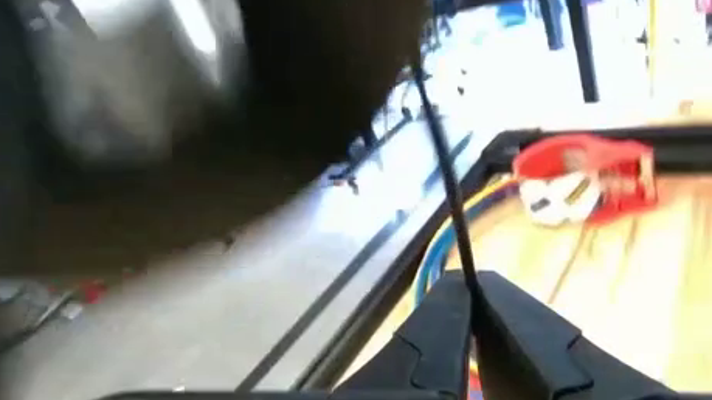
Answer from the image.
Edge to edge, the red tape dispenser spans 4.9 inches.
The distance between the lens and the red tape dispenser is 18.4 inches.
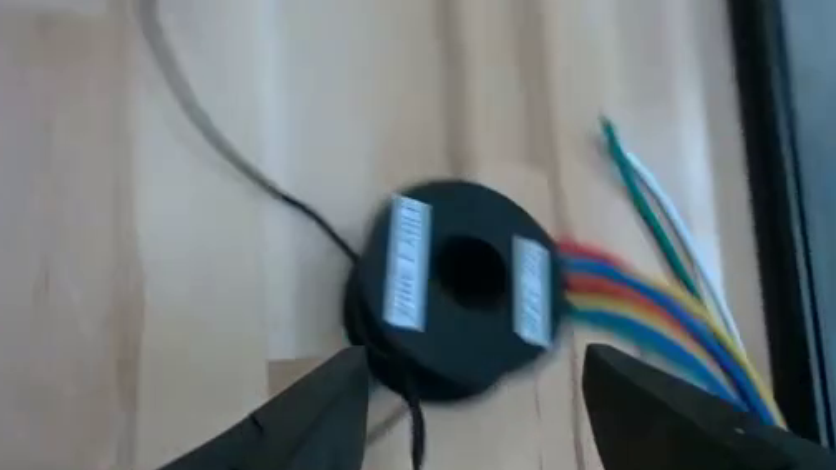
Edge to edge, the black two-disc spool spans 2.5 inches.
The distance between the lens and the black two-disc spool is 6.8 inches.
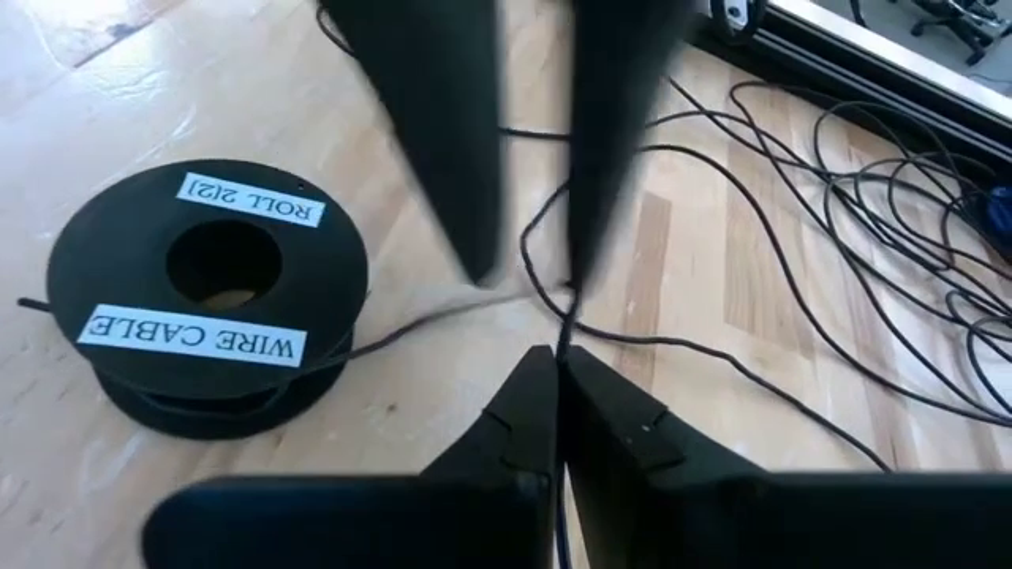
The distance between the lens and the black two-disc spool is 5.5 inches.
